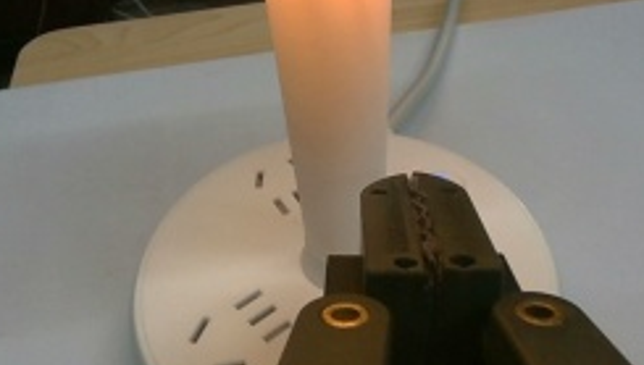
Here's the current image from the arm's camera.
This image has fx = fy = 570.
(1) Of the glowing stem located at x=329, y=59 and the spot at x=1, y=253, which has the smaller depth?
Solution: The glowing stem located at x=329, y=59
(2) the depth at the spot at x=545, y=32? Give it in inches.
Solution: 11.7 inches
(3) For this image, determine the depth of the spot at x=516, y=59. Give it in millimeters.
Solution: 280 millimeters
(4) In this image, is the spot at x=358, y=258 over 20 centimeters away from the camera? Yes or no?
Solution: No
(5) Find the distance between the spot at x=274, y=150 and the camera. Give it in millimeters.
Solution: 195 millimeters
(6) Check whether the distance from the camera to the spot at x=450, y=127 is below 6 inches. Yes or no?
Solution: No
